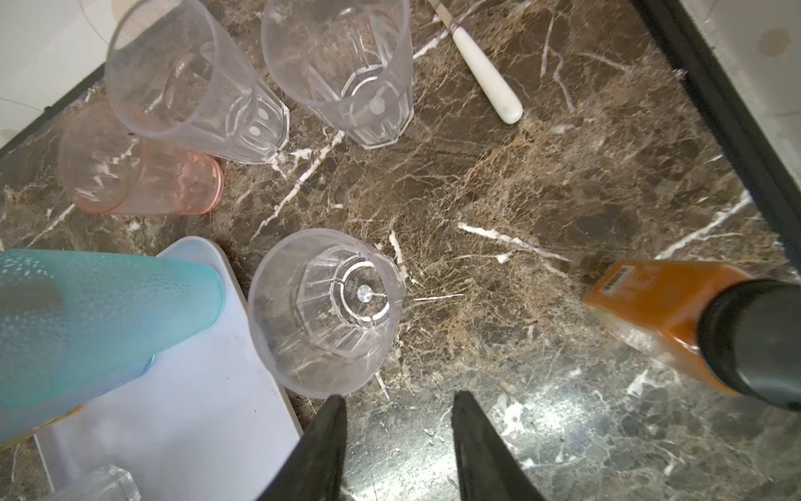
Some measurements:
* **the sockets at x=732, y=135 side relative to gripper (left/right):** not in this picture
